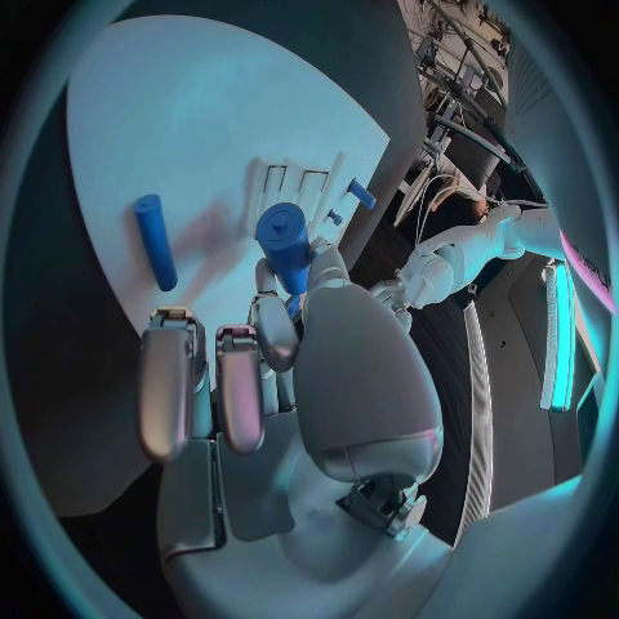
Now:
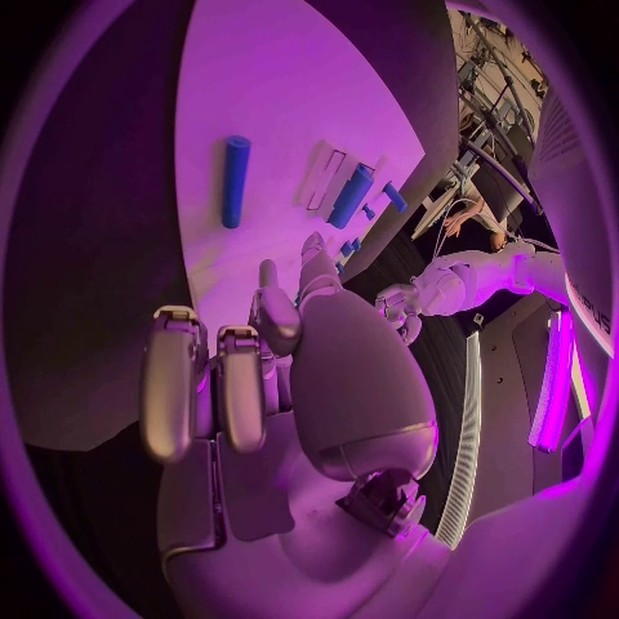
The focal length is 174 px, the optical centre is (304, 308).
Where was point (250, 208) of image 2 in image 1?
[190, 258]
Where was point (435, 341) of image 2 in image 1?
[431, 321]
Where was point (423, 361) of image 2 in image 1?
[424, 346]
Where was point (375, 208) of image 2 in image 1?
[343, 210]
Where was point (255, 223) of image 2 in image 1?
[202, 270]
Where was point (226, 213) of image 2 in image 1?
[159, 276]
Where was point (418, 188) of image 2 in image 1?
[389, 177]
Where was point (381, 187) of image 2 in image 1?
[344, 187]
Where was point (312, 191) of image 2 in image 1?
[256, 218]
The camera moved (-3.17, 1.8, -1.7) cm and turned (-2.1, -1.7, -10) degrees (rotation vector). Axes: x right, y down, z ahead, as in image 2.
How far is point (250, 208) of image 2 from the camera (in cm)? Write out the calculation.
Same point in image 1: (190, 258)
Lens distortion: too large to triangulate
Depth ≈ 13.2 cm
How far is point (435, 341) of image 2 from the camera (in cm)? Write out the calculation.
Same point in image 1: (431, 321)
Lens distortion: too large to triangulate
Depth ≈ 150.3 cm
